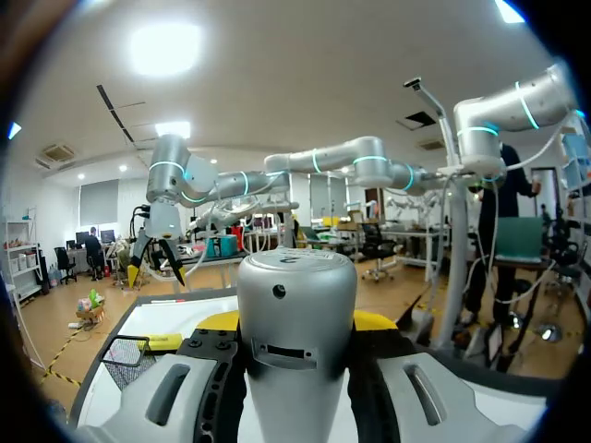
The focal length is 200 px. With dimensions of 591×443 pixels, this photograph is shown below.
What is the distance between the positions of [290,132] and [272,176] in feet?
9.558

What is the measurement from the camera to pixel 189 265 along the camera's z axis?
4.286 ft

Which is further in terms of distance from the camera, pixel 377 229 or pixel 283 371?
pixel 377 229

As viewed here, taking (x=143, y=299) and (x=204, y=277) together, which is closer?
(x=143, y=299)

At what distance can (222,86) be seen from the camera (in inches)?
67.91

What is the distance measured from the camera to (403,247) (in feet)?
11.639

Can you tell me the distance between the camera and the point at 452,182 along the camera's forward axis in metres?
0.687

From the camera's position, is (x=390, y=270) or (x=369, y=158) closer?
(x=369, y=158)

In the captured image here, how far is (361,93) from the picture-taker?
2.026 metres

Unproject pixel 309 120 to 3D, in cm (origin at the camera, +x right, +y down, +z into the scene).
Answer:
(15.3, -175.7, 283.3)

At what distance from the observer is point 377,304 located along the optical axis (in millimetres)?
2020

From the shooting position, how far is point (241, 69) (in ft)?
4.918

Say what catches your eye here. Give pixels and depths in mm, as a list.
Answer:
- probe [295,318]: 65 mm

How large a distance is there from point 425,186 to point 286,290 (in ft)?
3.111

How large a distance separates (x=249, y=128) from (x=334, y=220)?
307.2 centimetres

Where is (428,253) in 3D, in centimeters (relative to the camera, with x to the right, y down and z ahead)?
(186.3, 36.4, 240.6)

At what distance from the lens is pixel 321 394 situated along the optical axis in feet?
0.214

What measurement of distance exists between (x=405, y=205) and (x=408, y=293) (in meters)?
1.846
